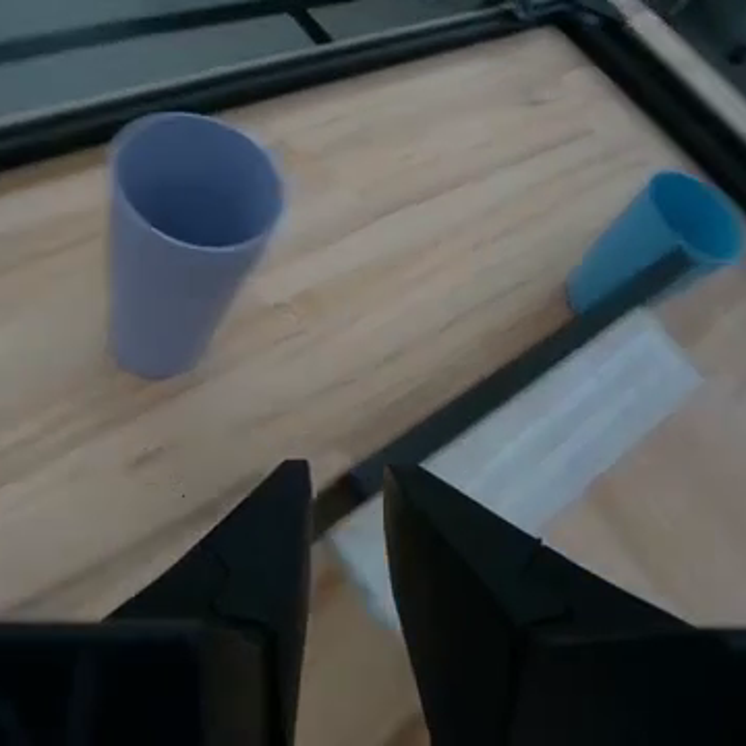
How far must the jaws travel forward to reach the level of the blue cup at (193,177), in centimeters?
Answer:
24 centimeters
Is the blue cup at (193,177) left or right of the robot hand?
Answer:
Left
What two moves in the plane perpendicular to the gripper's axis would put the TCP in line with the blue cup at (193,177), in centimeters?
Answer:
6 centimeters left / 4 centimeters up
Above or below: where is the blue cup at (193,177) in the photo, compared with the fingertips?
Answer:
Above
